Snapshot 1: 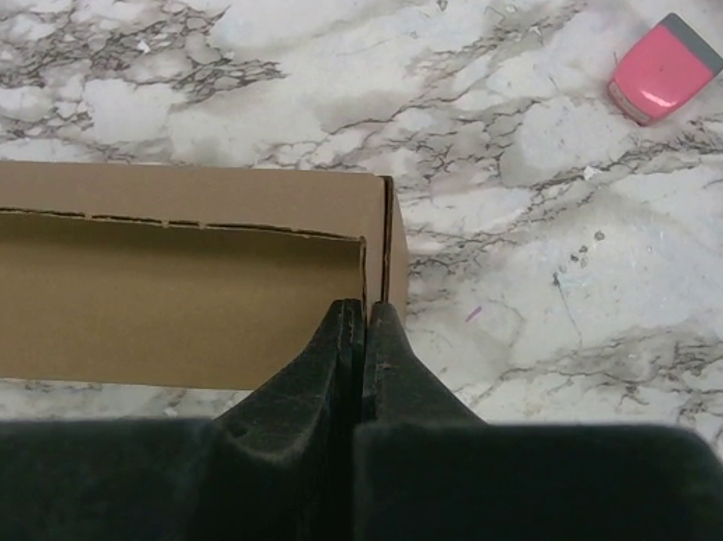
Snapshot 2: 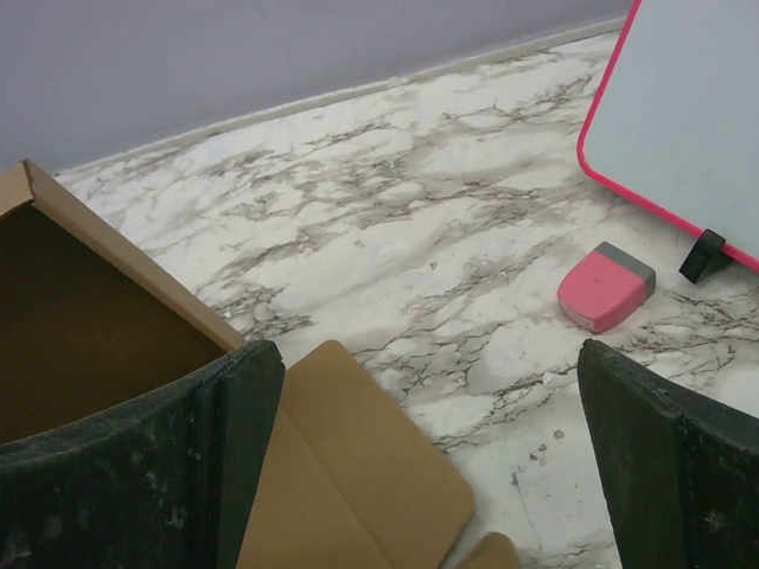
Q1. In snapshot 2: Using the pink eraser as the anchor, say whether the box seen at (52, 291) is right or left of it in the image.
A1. Left

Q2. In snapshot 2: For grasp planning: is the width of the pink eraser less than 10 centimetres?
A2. Yes

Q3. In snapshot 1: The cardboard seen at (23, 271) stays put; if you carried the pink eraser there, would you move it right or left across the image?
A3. Left

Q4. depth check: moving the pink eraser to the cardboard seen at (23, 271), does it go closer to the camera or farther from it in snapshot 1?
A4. Closer

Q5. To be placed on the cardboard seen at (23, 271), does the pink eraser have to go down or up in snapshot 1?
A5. Down

